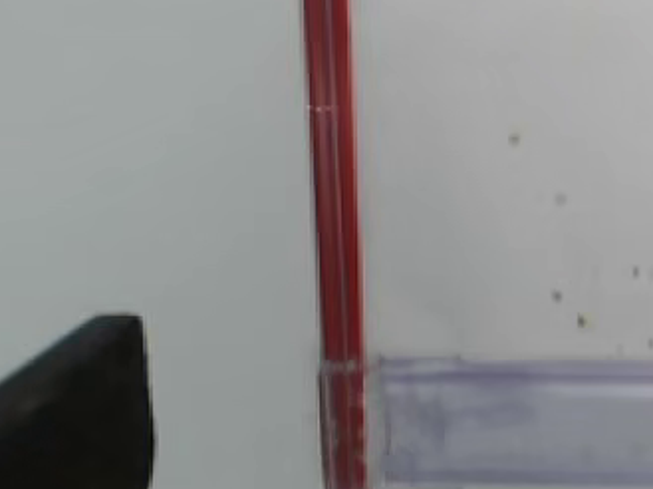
<question>In this picture, how far from the camera is the surface at (628, 378)? Give it in millimeters. Number only.</question>
<answer>252</answer>
<question>Measure the straight-line distance from the surface at (495, 219) to the surface at (628, 378). Give it in millimeters. Number only.</question>
<answer>57</answer>
<question>In the actual world, the surface at (417, 255) is how far from the surface at (332, 10)? Give it in millimeters. Number only.</question>
<answer>65</answer>
